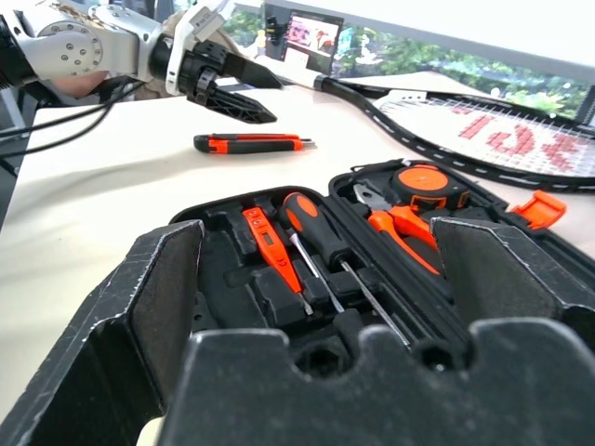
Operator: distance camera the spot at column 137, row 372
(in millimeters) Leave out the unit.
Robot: 61
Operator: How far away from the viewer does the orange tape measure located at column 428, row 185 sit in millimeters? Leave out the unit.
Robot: 343
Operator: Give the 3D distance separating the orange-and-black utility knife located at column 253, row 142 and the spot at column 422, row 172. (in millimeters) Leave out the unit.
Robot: 203
